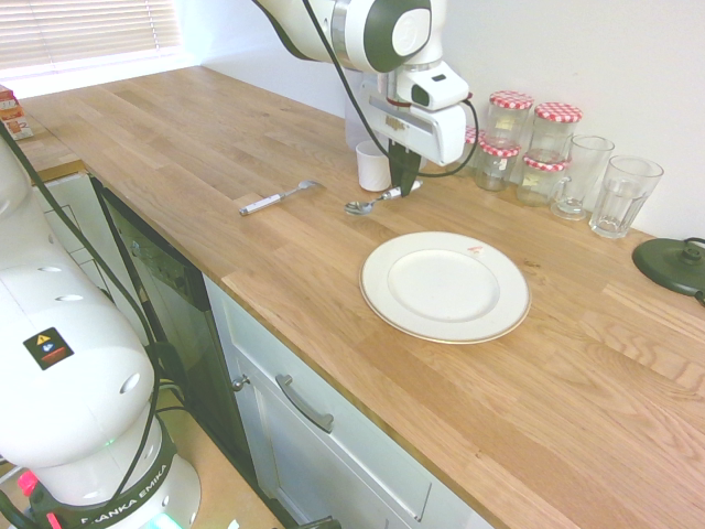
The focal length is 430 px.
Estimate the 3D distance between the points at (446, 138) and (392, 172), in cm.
15.2
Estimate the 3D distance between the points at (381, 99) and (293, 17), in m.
0.19
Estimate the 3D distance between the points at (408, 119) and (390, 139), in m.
0.06
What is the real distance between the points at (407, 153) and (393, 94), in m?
0.10
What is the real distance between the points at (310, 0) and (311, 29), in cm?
3.0
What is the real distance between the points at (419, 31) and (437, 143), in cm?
14.6
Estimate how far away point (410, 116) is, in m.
0.62
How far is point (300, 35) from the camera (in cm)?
52.1
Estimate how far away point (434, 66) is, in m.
0.57
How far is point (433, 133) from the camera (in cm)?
59.3
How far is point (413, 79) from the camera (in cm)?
56.5
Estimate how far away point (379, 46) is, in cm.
47.1
